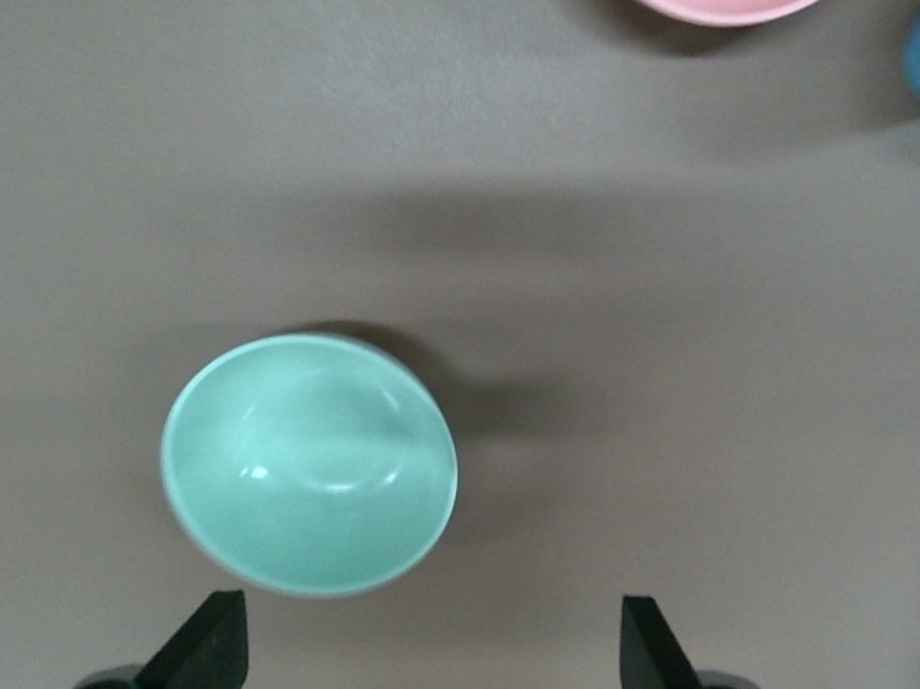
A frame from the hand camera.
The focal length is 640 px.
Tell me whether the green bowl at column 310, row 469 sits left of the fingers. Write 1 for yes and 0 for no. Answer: 1
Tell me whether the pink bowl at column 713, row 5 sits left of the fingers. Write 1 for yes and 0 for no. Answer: 0
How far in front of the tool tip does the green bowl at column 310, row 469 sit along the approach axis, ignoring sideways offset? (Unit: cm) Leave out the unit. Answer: 17.9
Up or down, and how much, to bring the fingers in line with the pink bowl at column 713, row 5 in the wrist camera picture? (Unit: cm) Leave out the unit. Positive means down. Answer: -19.4
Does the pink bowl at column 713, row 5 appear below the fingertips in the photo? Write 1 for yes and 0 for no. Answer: 0
